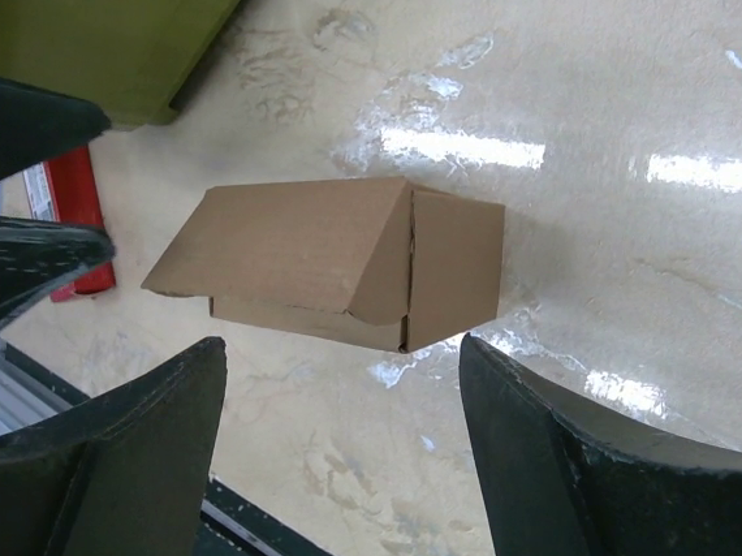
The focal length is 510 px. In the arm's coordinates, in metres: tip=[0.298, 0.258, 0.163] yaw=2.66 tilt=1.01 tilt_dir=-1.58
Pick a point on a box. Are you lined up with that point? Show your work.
Box: at (384, 263)
Going straight down, the gripper lands at: (426, 328)
Gap right in the picture: about -0.002 m
Gap up in the picture: about 0.025 m
Picture right, in the arm's axes = (cos(yaw), sin(yaw)) = (cos(2.66), sin(2.66)) = (-0.886, 0.463)
Picture up, in the arm's axes = (-sin(yaw), cos(yaw)) = (-0.463, -0.886)
Move = gap right * picture right + gap up * picture up = -0.002 * (-0.886, 0.463) + 0.025 * (-0.463, -0.886) = (-0.010, -0.023) m
New position = tip + move = (0.298, 0.258) + (-0.010, -0.023) = (0.288, 0.235) m
Length of the move = sqrt((-0.010)^2 + (-0.023)^2) = 0.025 m
Lined up (within 0.02 m)? 0.025 >= 0.02, so no
